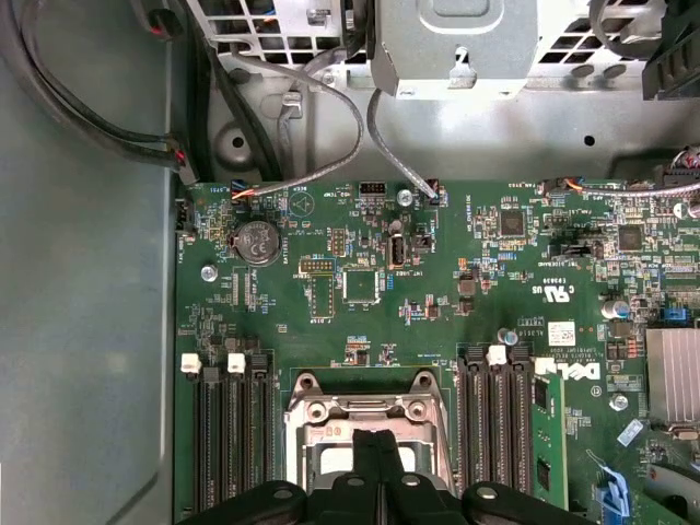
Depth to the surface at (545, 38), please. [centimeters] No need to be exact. About 20 cm
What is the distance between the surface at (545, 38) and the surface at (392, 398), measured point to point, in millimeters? About 181 mm
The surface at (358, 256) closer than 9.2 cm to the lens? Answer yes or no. No
